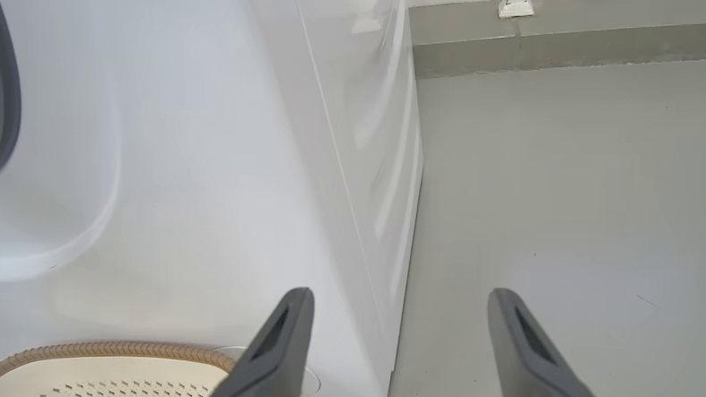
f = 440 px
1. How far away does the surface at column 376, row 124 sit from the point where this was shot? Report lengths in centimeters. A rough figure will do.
36 centimeters
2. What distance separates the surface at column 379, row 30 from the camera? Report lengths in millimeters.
382 millimeters
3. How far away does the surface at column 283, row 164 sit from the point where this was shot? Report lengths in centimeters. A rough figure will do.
22 centimeters
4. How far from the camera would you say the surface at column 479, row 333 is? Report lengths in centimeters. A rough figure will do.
45 centimeters
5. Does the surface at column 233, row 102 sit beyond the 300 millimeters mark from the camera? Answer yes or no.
no
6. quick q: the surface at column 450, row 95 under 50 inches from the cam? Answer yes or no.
yes
